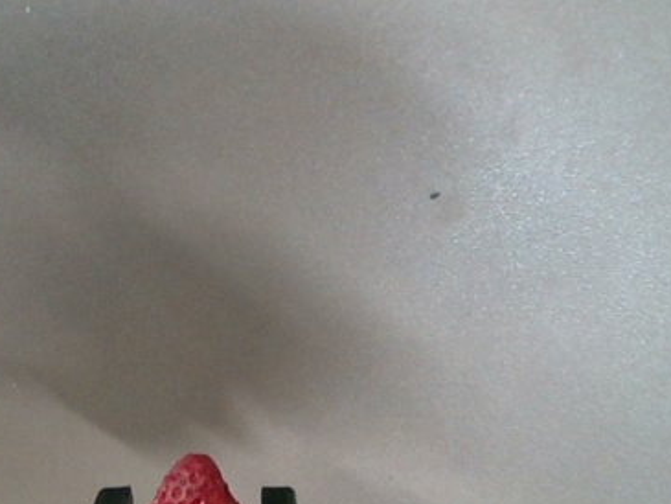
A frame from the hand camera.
Estimate, in the real 3D scene, the distance from point (153, 48) to point (396, 499). A rough figure will do. Reply in plain English.
Answer: From point (153, 48) to point (396, 499) it is 14 cm.
i need the depth for point (153, 48)
A rough figure will do. Reply in plain English.
Answer: The camera is separated from point (153, 48) by 18 cm.
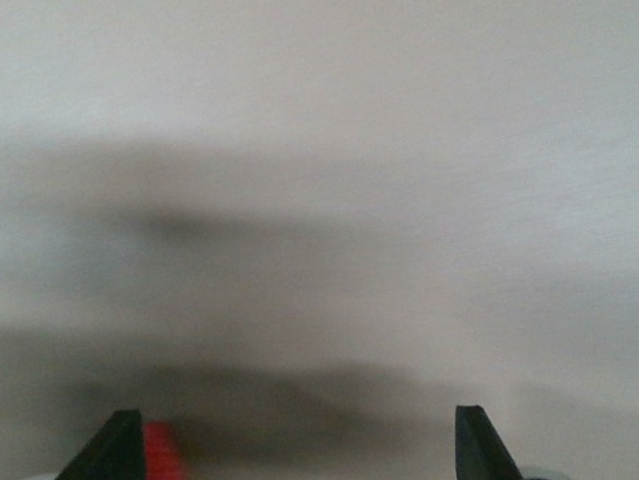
Estimate, in the real 3D scene, the distance from point (174, 392) to point (380, 316). A rough figure will do. Reply in plain English.
Answer: From point (174, 392) to point (380, 316) it is 9 cm.
i need the depth for point (114, 32)
A rough figure will do. Reply in plain English.
Answer: The camera is separated from point (114, 32) by 21 cm.
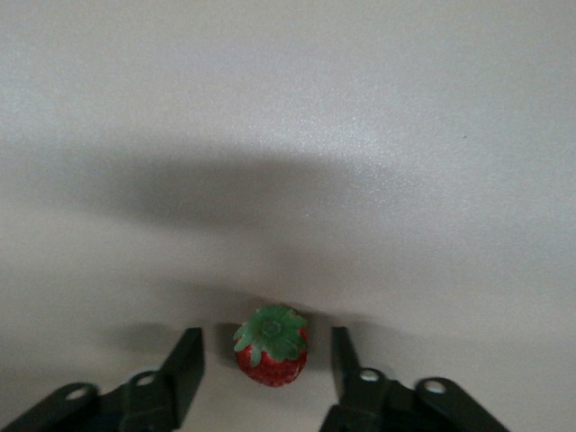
Estimate, in the real 3D scene, the distance from point (235, 354) to point (112, 281). A rough figure will do. Reply in plain English.
Answer: From point (235, 354) to point (112, 281) it is 6 cm.
i need the depth for point (191, 256)
A rough figure will do. Reply in plain English.
Answer: The camera is separated from point (191, 256) by 15 cm.
